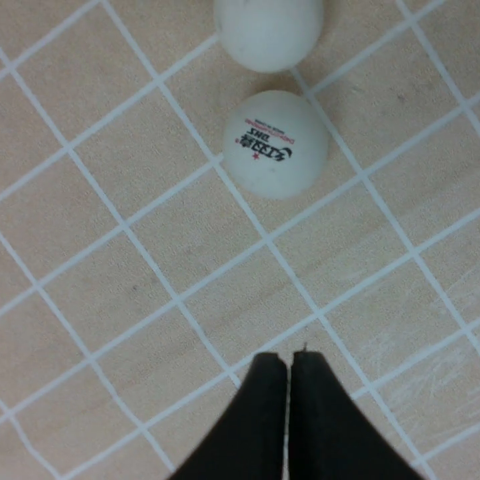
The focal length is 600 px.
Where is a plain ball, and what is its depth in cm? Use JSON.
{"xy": [269, 31], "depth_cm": 20.2}
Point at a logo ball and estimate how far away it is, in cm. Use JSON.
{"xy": [274, 145], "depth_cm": 20.6}
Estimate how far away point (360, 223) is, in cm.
24.7
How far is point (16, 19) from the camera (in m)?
0.24
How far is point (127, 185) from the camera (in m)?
0.25
